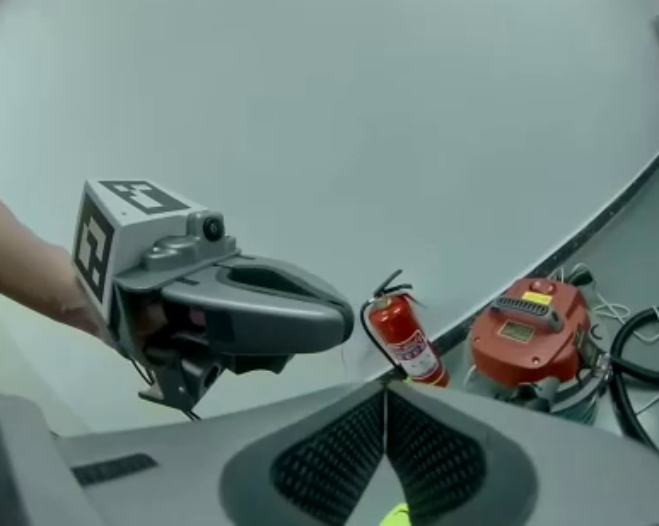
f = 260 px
<question>From the viewpoint of this shot, is the point at <463, 89> under 10in away? Write 1 for yes and 0 for no.</question>
<answer>0</answer>
<question>Can you tell how far the point at <547, 84> is from the camera? No need to be exact.</question>
<answer>roughly 24in</answer>
<question>Where along the depth axis is the point at <417, 190>, counting from the camera? No need to be exact.</question>
<answer>roughly 28in</answer>
<question>Guess how far the point at <217, 137> is from the lens. No need to be exact.</question>
<answer>roughly 25in</answer>
<question>I'd like the distance from the camera to the point at <145, 286>. No need to be exact.</question>
<answer>roughly 5in</answer>
